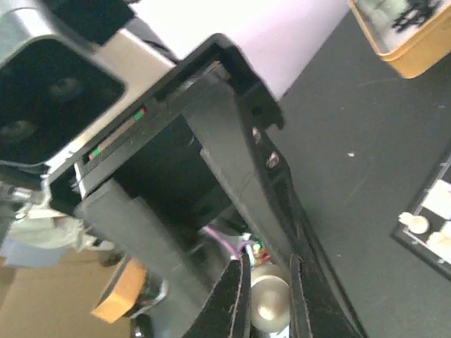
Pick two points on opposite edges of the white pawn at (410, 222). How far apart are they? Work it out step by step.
Real span: about 3.2 cm
Opposite edges: (399, 219), (429, 227)
Span in the image = sqrt((429 - 399)^2 + (227 - 219)^2) = 31 px
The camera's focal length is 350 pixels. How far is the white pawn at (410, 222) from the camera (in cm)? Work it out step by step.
Distance = focal length * real span / span in the image = 350 * 3.2 / 31 = 36.1 cm
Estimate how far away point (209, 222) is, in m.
0.166
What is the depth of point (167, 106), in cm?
13.3
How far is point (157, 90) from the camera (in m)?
0.141
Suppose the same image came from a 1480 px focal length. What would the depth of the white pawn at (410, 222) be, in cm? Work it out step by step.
Distance = focal length * real span / span in the image = 1480 * 3.2 / 31 = 152.8 cm
